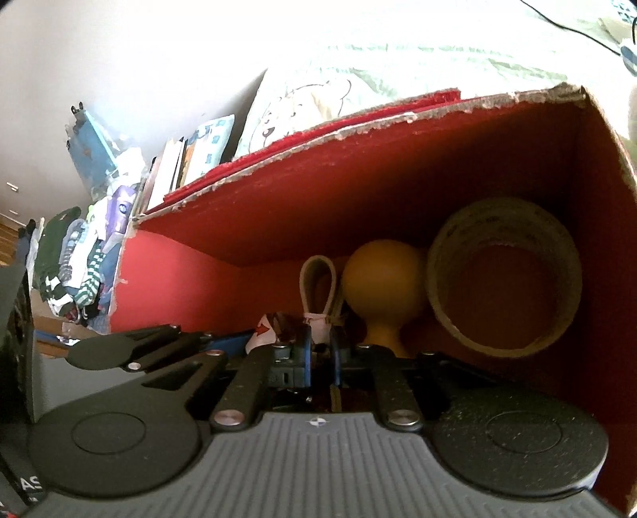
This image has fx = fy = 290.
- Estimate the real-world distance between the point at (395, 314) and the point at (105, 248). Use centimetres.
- About 68.1 cm, straight-line.
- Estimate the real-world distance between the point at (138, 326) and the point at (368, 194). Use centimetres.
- About 19.5 cm, straight-line.
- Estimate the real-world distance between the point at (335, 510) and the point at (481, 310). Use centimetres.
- About 16.4 cm, straight-line.
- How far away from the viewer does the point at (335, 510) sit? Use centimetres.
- Its depth is about 3.3 cm.
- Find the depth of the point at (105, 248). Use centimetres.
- That's 56.8 cm.
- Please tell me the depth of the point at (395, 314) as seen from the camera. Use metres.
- Its depth is about 0.165 m.
